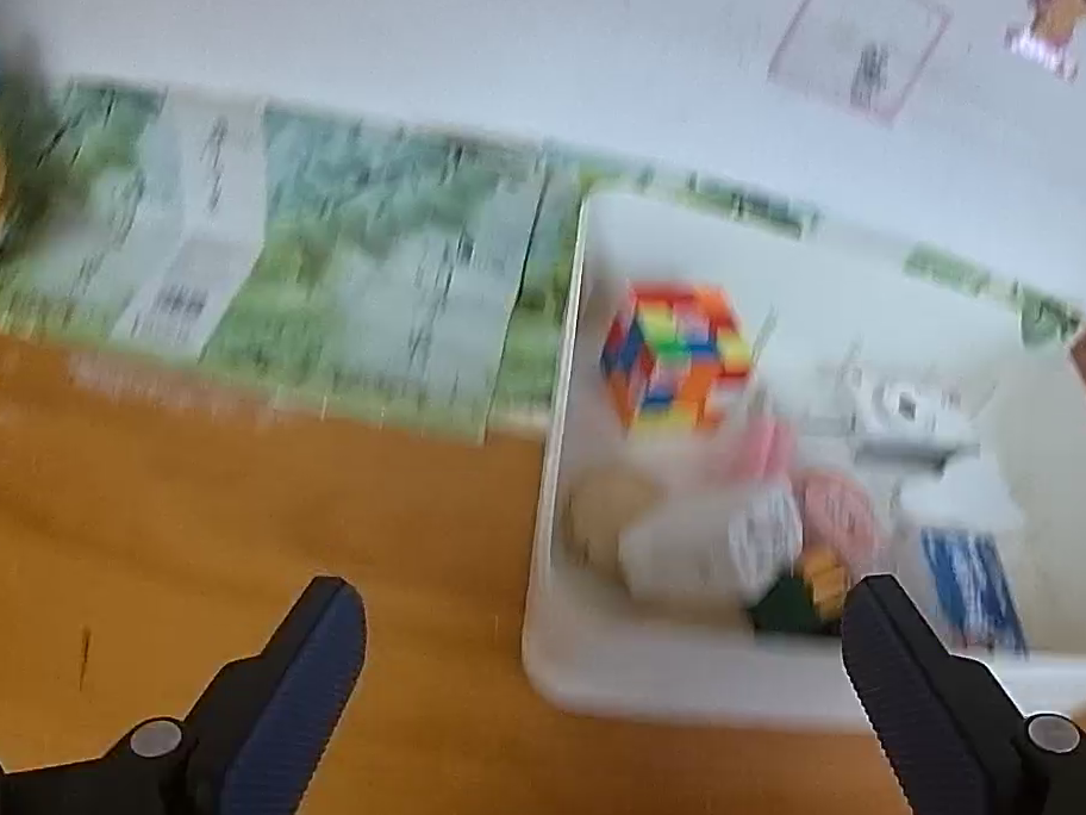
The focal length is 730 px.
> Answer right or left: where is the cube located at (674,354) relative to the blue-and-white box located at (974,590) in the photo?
left
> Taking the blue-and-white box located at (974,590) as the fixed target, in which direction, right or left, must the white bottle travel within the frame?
right
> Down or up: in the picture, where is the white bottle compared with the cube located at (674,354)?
down
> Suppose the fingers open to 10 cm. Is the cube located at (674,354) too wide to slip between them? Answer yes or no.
no
